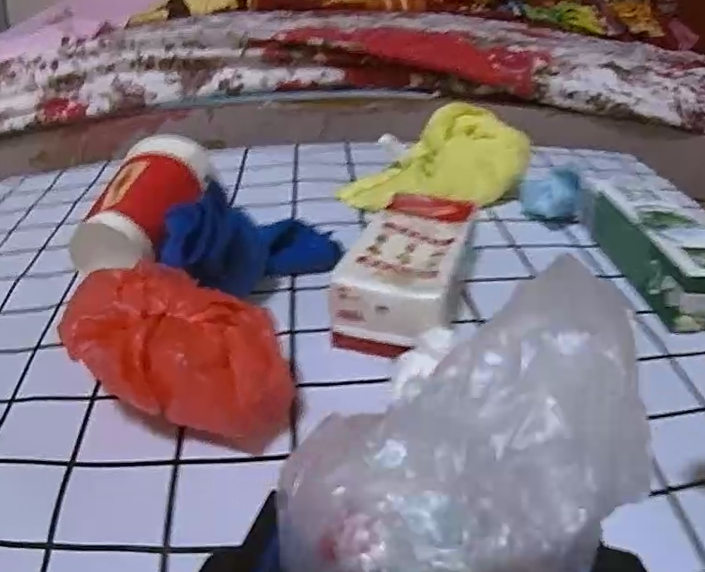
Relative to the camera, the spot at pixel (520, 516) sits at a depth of 7 centimetres.
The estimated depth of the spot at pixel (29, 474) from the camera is 18 centimetres.
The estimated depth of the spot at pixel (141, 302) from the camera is 20 centimetres.
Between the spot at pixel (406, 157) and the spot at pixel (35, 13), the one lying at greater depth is the spot at pixel (35, 13).
